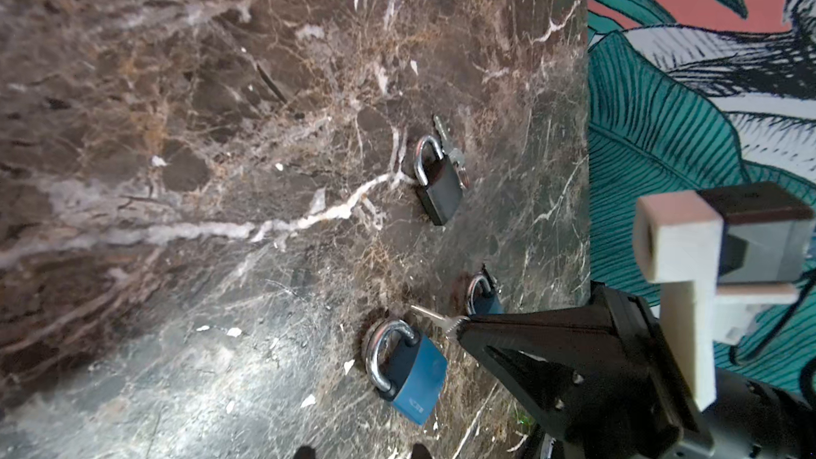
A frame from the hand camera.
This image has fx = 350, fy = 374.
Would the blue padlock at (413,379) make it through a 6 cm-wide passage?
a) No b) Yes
b
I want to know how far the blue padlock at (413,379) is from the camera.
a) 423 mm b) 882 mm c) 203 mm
c
